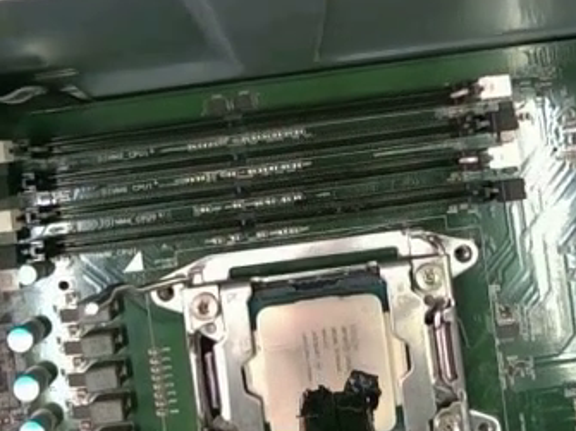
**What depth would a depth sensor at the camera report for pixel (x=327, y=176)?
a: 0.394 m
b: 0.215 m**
b

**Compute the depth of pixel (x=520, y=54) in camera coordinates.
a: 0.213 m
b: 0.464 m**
a

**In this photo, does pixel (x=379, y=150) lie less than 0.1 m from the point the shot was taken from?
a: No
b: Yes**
a

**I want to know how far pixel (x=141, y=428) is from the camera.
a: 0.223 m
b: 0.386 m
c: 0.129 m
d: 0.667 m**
a

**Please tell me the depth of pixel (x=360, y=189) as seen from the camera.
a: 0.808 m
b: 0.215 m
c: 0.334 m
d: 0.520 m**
b

